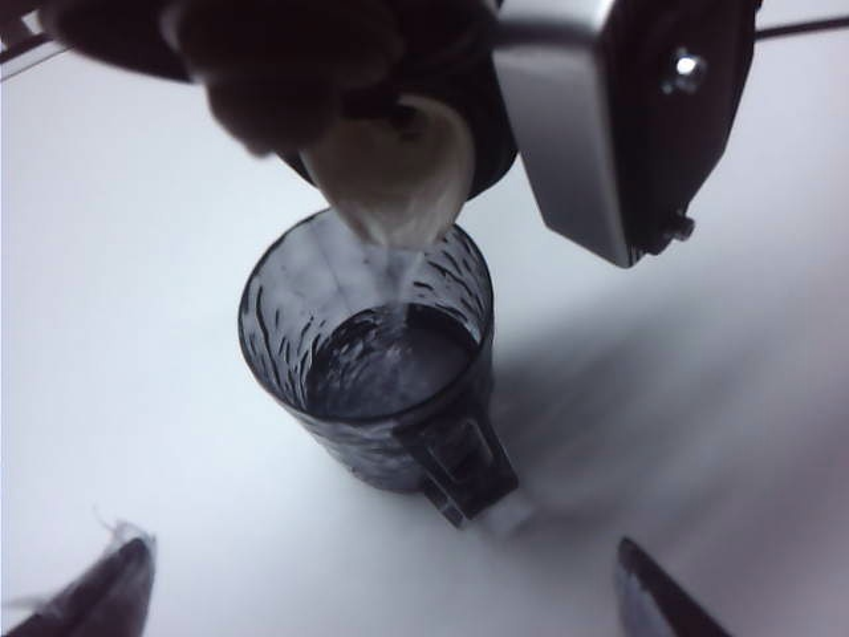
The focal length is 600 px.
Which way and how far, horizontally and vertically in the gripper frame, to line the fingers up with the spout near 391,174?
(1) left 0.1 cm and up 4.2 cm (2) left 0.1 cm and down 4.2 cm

1

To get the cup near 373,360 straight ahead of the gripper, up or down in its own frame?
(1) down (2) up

1

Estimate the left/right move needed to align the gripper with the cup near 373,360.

Left 1.9 cm.

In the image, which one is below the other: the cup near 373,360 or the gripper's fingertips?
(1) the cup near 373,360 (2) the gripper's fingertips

2

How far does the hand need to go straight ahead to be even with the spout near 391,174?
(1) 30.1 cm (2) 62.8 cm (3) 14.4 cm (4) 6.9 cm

4

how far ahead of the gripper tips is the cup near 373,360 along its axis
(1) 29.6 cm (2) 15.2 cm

2

